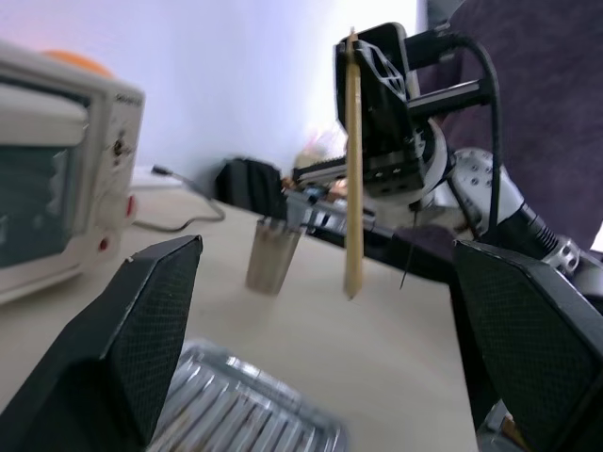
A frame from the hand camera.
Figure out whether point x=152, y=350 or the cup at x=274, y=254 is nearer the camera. It's point x=152, y=350.
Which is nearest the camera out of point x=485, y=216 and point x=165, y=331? Point x=165, y=331, I think.
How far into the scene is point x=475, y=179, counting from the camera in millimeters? Close to 285 mm.
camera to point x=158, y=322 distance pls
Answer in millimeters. About 72 mm.
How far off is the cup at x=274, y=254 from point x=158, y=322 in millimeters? About 370 mm.
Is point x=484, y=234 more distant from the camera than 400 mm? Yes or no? no
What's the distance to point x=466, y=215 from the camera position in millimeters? 286 mm from the camera.
